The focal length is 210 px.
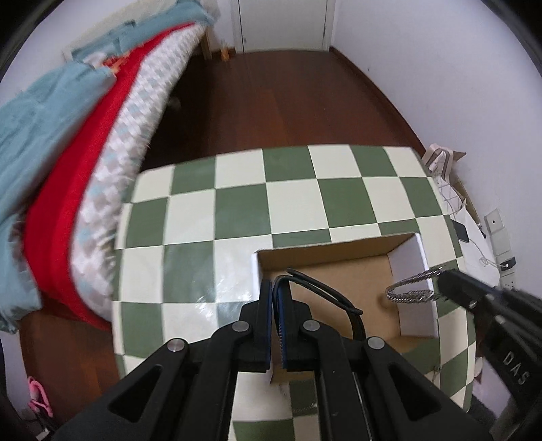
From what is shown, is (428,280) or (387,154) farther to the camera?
(387,154)

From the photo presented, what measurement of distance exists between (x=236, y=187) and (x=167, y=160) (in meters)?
0.80

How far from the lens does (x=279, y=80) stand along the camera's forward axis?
1154 millimetres

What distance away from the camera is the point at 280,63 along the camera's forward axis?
1.28 m

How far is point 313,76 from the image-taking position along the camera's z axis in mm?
1186

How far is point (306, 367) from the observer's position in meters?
0.06

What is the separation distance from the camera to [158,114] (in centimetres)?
44.6

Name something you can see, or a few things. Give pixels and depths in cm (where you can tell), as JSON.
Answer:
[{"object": "checkered table", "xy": [236, 204], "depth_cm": 27.6}, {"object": "silver chain bracelet", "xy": [410, 288]}, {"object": "open cardboard box", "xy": [339, 288]}]

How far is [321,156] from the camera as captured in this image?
307mm

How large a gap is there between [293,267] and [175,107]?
1.30 metres

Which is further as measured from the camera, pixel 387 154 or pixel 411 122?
pixel 411 122

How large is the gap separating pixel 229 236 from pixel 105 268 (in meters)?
0.22

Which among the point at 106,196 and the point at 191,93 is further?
the point at 191,93

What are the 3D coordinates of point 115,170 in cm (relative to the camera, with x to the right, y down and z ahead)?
(-31.4, -11.9, 31.3)

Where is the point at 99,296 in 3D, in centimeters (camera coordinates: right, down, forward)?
(-27.9, 10.7, 23.5)

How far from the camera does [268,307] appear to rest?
0.10 metres

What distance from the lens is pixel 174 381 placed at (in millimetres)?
47

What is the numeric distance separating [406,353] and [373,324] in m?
0.07
